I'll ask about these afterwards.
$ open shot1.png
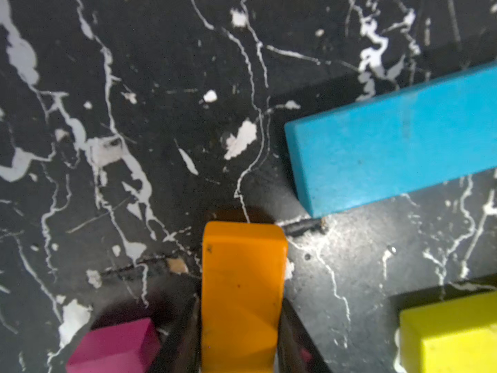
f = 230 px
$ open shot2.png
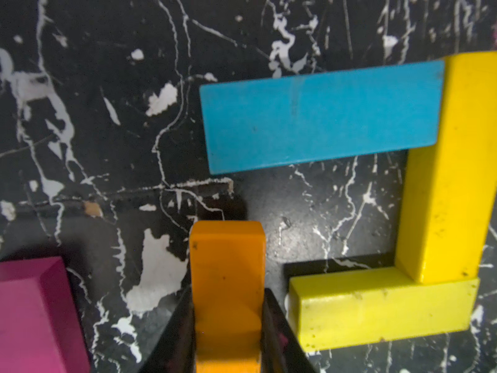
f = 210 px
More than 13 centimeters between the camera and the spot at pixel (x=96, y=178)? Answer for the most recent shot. No.
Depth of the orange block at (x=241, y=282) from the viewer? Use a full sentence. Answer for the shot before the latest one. The orange block at (x=241, y=282) has a depth from the camera of 7.7 centimeters.
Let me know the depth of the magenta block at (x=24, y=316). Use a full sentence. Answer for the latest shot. From the look of it, the magenta block at (x=24, y=316) is 7.6 centimeters from the camera.
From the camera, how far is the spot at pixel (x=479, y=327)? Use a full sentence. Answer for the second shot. The z-distance from the camera to the spot at pixel (x=479, y=327) is 13.7 centimeters.
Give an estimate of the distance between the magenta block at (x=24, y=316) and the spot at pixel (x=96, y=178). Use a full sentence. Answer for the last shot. The estimated distance from the spot at pixel (x=96, y=178) to the magenta block at (x=24, y=316) is 5.8 centimeters.
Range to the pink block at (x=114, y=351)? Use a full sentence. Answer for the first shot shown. The range from the camera to the pink block at (x=114, y=351) is 8.5 centimeters.
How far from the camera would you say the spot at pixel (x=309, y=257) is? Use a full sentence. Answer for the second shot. Measured from the camera, the spot at pixel (x=309, y=257) is 10.6 centimeters away.
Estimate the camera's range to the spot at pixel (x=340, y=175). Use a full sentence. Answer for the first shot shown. Seen from the camera, the spot at pixel (x=340, y=175) lies at a depth of 7.1 centimeters.
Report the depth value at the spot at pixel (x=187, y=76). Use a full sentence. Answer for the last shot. From the look of it, the spot at pixel (x=187, y=76) is 7.9 centimeters from the camera.
